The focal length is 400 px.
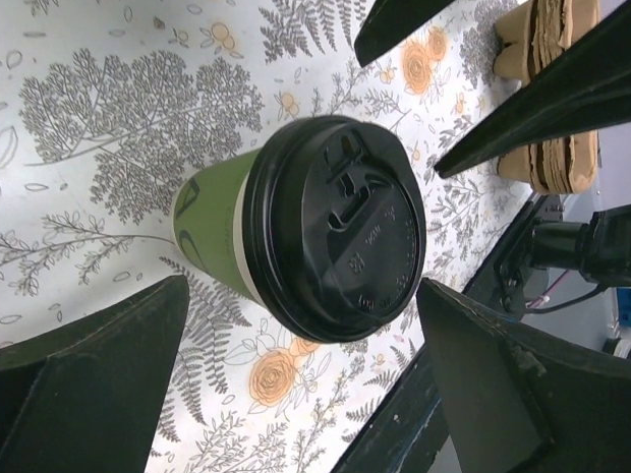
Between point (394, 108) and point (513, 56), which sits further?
point (513, 56)

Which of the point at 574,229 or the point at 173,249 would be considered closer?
the point at 173,249

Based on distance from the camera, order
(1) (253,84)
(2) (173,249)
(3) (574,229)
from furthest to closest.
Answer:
(3) (574,229) → (1) (253,84) → (2) (173,249)

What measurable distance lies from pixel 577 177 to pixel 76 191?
1.512ft

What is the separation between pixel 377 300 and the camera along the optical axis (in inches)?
5.89

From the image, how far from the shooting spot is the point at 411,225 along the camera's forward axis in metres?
0.171

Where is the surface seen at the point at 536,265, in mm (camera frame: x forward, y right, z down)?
(540, 298, 40)

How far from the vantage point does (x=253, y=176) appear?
13.2cm

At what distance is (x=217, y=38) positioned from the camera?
0.236 m

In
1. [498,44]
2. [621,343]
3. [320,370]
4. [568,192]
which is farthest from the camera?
[621,343]

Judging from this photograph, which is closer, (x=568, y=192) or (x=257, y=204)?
(x=257, y=204)

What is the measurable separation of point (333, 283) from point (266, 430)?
198 mm

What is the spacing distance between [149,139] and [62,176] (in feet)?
0.155

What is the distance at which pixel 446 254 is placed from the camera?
417mm

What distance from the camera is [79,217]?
196 millimetres

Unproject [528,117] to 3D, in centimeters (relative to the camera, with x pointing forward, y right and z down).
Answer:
(11.0, 5.9, -3.3)

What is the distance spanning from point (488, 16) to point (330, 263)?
1.412 ft

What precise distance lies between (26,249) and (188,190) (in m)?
0.079

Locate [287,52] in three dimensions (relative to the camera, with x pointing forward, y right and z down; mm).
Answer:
(269, -19, -125)

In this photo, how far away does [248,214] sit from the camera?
12.9 centimetres

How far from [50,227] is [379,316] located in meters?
0.160

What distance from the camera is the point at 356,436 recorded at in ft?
1.140

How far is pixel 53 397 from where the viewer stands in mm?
69
